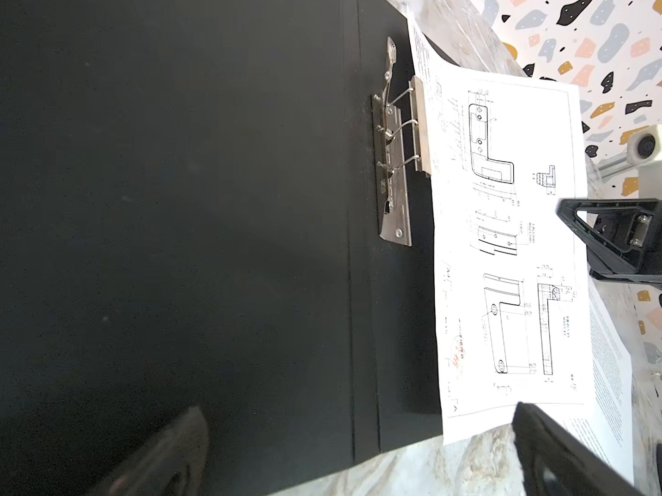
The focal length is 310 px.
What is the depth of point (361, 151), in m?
0.19
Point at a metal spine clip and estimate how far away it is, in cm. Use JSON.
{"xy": [392, 207], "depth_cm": 19.5}
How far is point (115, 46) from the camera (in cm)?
11.2
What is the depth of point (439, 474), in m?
0.17
